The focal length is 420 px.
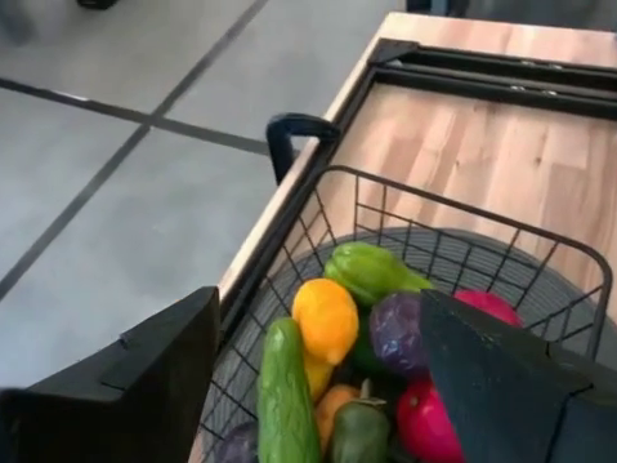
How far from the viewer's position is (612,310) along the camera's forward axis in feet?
1.251

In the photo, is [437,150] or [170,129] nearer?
[437,150]

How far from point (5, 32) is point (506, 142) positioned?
330.9cm

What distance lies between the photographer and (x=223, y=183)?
1655 mm

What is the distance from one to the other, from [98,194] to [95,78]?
0.894m

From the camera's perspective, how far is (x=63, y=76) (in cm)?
225.6

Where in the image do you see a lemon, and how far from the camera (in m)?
(326,320), 0.320 m

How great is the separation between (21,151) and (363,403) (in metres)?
2.224

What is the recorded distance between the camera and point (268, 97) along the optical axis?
6.386 ft

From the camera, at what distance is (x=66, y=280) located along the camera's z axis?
146.3cm

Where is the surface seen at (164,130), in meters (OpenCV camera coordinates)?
(-0.665, -0.462, 1.892)

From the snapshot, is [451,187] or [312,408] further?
[451,187]

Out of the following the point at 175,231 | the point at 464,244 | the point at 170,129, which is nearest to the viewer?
the point at 464,244

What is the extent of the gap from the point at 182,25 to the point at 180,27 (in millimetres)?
29

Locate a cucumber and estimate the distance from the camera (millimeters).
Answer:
[285, 395], 287 millimeters

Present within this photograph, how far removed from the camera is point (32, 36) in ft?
8.435

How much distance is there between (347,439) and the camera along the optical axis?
269 millimetres

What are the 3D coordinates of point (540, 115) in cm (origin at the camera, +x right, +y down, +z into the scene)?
(28.6, -14.3, 52.8)

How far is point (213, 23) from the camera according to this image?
239.9 cm
